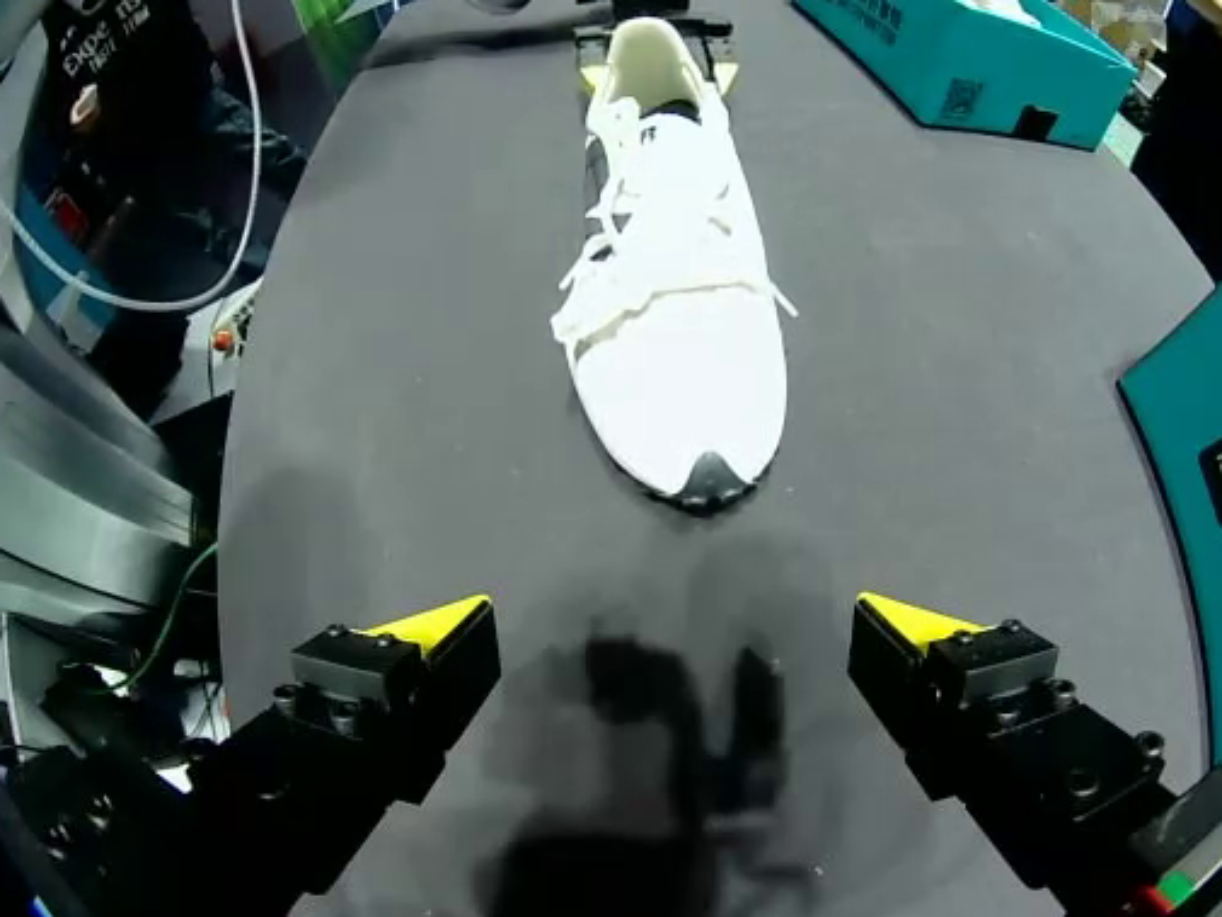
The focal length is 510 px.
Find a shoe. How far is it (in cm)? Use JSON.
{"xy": [669, 298], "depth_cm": 21.4}
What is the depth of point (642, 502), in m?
0.245
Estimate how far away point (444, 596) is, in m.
0.223
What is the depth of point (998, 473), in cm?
24.8
